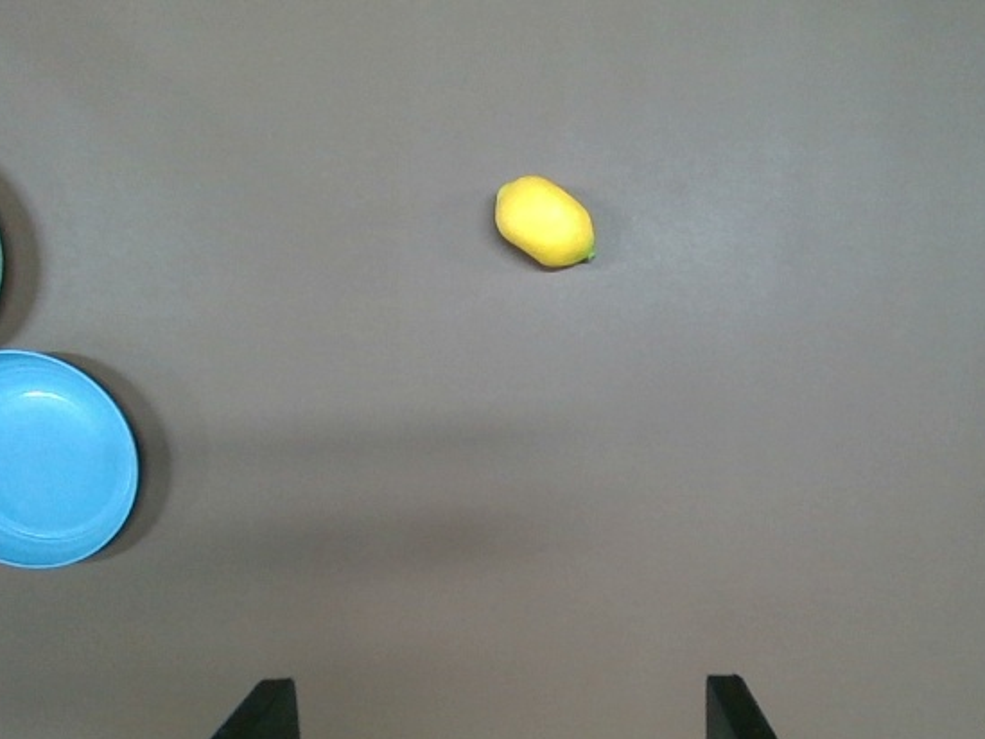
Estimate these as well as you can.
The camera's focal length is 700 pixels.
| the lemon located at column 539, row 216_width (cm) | 5.7 |
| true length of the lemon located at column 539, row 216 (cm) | 9.4 |
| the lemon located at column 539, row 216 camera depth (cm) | 55.5 |
